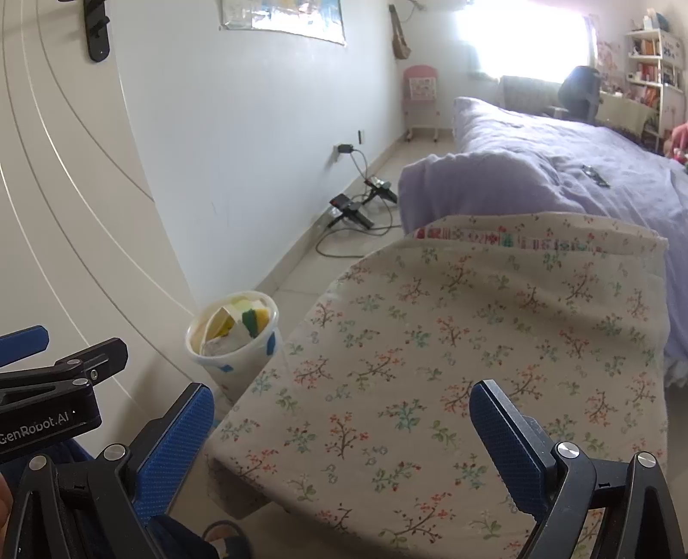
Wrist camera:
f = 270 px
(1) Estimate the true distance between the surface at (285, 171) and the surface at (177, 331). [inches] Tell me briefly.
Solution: Close to 30.8 inches.
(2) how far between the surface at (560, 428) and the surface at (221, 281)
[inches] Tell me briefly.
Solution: It's about 36.2 inches.
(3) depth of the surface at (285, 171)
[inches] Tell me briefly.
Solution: Roughly 42.0 inches.
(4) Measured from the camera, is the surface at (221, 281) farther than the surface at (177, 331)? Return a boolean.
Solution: True
